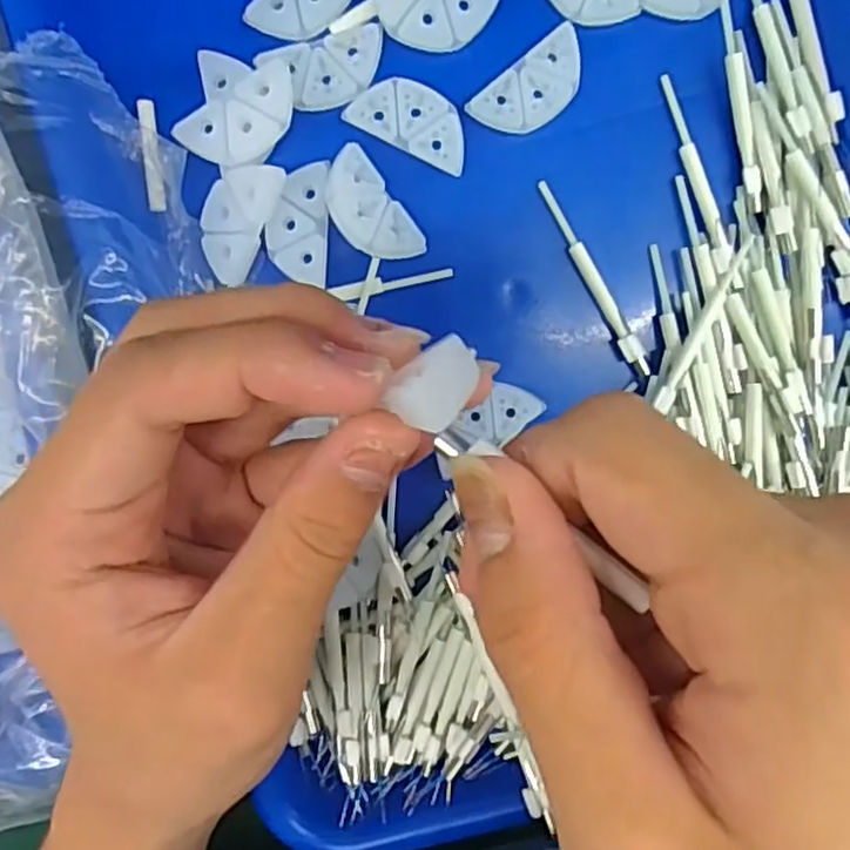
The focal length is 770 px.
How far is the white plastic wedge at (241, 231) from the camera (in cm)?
23.6
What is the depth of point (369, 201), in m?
0.236
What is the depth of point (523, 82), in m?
0.234
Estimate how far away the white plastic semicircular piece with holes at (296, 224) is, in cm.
24.2
